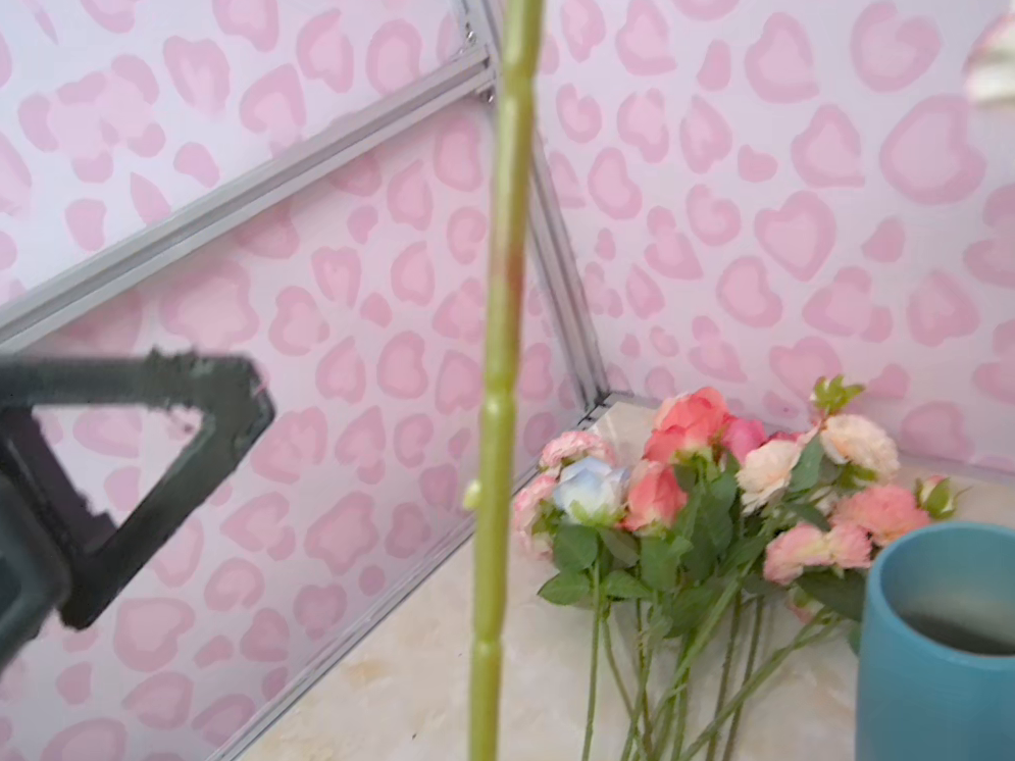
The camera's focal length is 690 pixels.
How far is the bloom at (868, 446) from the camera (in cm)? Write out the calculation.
Real span: about 6.0 cm
Edge pixels: (821, 429), (896, 456)
Span in pixels = sqrt((896 - 821)^2 + (456 - 429)^2) = 80 px
Depth = focal length * real span / span in pixels = 690 * 6.0 / 80 = 51.8 cm
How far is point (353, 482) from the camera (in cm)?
76.0
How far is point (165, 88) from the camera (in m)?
0.571
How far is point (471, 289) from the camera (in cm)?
79.7
